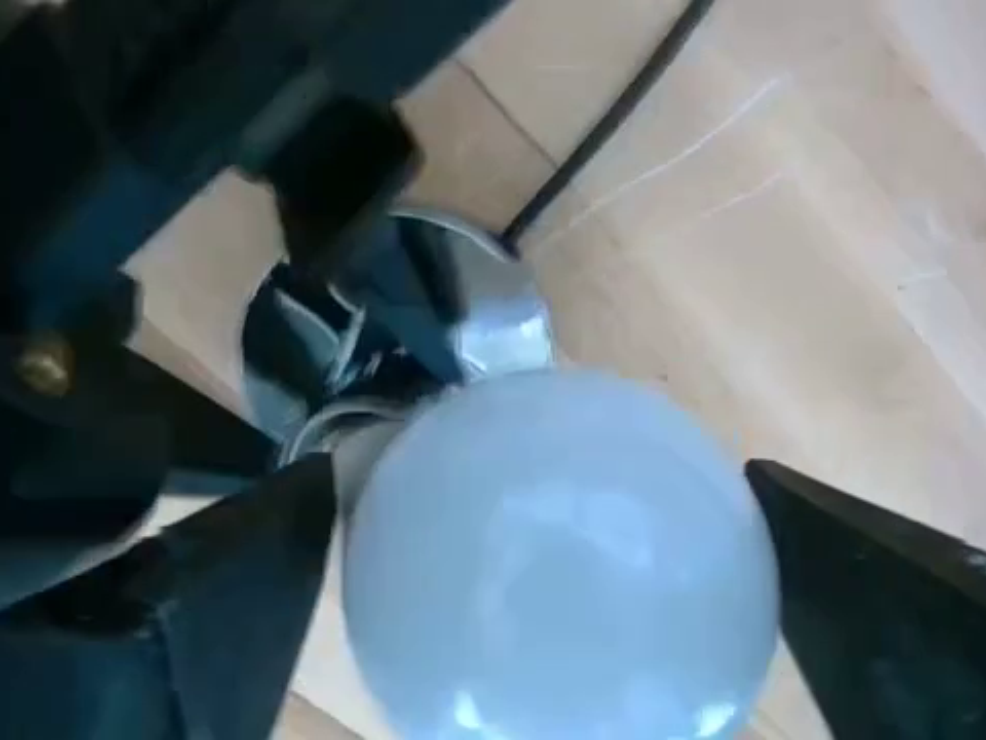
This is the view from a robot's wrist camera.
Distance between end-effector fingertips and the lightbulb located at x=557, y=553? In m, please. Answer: About 0.027 m.
